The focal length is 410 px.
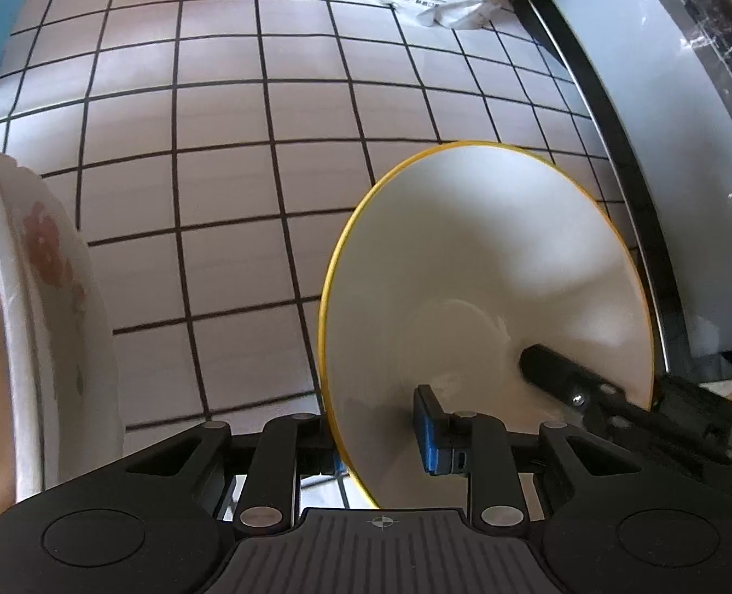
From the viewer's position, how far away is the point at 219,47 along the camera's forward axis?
0.185m

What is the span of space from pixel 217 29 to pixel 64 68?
92 millimetres

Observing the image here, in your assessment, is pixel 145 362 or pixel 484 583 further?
pixel 145 362

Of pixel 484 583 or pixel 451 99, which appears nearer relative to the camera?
pixel 484 583

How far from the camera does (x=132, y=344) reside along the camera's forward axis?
0.481 ft

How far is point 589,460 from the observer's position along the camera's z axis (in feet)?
0.244

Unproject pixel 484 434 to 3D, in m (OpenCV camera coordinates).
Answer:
(0.027, 0.031, 0.086)

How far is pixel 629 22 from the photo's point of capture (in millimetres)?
200

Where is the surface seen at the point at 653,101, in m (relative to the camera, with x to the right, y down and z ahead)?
(0.196, -0.136, 0.206)

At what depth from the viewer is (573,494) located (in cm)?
6.1

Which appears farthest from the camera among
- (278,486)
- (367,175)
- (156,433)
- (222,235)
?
(367,175)

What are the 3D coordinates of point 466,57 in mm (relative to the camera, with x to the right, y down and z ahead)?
(70, -170, 248)

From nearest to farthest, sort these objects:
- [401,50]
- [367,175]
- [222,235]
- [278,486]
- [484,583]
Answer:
[484,583]
[278,486]
[222,235]
[367,175]
[401,50]

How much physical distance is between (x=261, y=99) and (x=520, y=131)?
0.558 feet

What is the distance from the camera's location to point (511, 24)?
280 mm

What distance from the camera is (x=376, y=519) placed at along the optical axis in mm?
61

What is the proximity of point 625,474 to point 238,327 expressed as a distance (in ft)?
0.480

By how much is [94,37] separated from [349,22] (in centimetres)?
15.9

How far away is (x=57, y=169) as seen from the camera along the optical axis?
5.75 inches

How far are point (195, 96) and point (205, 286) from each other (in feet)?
0.327

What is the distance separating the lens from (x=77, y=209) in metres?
0.148

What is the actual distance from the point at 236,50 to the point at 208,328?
0.152m
